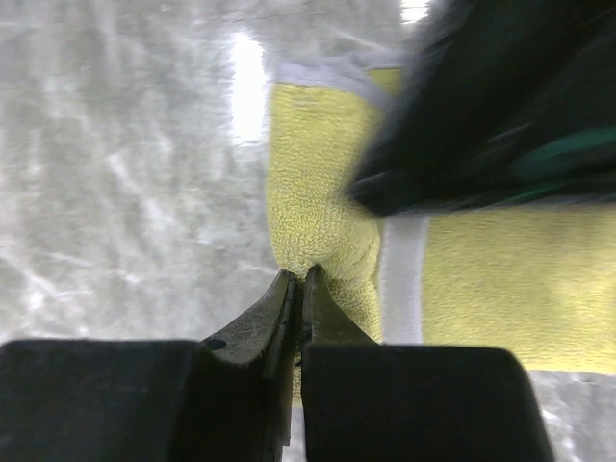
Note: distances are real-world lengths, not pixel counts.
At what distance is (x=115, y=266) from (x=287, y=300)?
0.11 metres

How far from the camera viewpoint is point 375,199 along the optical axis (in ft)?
0.33

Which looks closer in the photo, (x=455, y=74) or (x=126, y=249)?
(x=455, y=74)

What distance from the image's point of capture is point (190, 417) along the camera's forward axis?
0.109ft

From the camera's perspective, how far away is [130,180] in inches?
6.64

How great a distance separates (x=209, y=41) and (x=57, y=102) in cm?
7.4

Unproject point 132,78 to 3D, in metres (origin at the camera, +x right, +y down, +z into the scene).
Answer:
(-0.079, -0.065, 0.161)

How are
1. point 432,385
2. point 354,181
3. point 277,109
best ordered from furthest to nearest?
point 277,109, point 354,181, point 432,385

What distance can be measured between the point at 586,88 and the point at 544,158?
0.01 meters

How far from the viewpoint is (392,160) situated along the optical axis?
0.09 m

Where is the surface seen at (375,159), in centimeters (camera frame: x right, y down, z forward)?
(1.5, -1.7, 9.4)

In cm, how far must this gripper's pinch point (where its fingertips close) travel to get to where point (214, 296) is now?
5.0

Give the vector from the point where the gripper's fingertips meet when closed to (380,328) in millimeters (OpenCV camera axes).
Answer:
(33, 23, 10)

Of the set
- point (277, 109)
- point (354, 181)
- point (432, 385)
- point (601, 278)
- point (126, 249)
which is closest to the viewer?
point (432, 385)

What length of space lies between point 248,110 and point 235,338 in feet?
0.36

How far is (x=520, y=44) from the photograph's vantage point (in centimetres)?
7.0

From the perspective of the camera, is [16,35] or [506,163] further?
[16,35]

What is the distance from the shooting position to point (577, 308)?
0.506ft

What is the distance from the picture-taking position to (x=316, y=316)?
9.4 cm

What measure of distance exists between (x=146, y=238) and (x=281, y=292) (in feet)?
0.30

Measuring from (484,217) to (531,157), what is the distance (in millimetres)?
77

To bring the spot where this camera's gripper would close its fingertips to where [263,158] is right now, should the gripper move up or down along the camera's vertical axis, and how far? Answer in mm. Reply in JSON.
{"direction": "up", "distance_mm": 49}

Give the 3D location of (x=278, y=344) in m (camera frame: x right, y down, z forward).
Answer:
(-0.008, 0.024, 0.079)

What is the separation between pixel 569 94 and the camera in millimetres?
71

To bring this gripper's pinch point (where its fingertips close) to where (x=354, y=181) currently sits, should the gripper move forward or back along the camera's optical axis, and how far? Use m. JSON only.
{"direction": "back", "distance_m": 0.049}

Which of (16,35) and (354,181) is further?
(16,35)

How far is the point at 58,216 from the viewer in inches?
6.86
